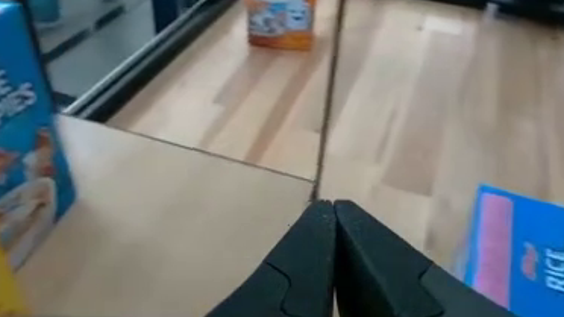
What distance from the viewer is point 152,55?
1.588 ft

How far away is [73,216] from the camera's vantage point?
28.4cm

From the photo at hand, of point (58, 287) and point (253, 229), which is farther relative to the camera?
point (253, 229)

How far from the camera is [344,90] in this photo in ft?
1.56

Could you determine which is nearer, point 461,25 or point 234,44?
point 234,44

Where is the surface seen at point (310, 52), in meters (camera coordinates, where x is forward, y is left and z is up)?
(0.531, -0.031, 0.116)

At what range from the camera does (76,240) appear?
0.888 feet

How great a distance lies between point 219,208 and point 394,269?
22.6cm

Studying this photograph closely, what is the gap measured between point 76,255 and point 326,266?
224 millimetres

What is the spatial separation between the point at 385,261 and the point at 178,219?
223 mm

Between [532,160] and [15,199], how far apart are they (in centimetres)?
37.7

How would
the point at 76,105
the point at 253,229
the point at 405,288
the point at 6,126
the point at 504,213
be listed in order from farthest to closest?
1. the point at 76,105
2. the point at 253,229
3. the point at 6,126
4. the point at 504,213
5. the point at 405,288

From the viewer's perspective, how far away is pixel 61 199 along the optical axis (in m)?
0.28

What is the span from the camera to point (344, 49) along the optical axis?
0.54 metres

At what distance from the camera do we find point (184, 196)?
11.74 inches

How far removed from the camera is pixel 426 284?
6.8 cm

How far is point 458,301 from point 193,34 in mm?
514

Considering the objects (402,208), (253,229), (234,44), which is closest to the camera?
(253,229)

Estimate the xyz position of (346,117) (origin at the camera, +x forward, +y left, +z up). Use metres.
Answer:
(0.443, -0.058, 0.037)

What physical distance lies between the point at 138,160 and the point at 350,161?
6.57 inches

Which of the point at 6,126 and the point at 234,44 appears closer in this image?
the point at 6,126

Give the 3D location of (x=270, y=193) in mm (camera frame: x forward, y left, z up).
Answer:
(303, 7, -21)

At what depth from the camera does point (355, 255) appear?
82 mm
